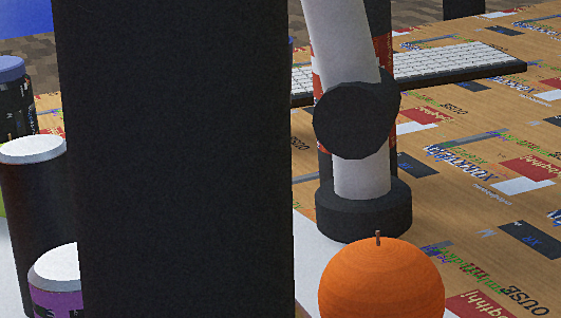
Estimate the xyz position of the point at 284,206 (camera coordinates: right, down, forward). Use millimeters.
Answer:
(1, 13, 259)

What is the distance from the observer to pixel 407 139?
101.3 cm

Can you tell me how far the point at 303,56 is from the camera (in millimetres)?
1385

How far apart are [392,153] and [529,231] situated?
0.514ft

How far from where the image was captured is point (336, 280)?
596 millimetres

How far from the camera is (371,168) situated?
30.43 inches

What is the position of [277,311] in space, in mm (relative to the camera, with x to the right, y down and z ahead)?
(-1, 42, 262)

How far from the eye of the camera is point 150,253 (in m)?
0.242

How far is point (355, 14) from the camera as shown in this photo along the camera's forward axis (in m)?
0.735

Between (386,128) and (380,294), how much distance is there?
19.6cm

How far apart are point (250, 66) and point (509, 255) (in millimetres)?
557

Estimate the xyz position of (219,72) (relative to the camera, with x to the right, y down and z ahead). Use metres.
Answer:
(-0.015, -0.021, 0.227)

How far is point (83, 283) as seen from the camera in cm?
26.5

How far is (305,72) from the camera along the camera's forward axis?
48.74 inches

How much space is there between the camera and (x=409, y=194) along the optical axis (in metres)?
0.791

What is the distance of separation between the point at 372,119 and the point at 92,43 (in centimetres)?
52.9
